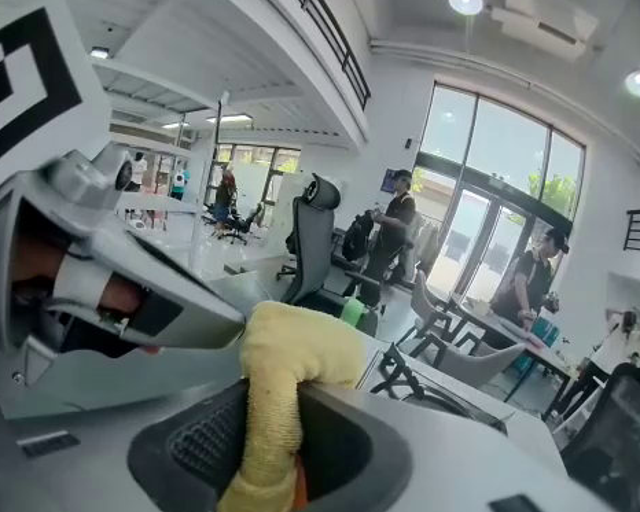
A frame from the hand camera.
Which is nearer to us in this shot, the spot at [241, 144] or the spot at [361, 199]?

Should be the spot at [361, 199].

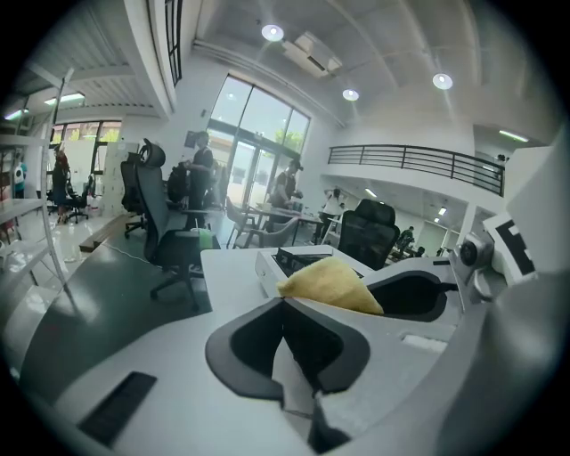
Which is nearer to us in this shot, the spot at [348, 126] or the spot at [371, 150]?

Should be the spot at [371, 150].

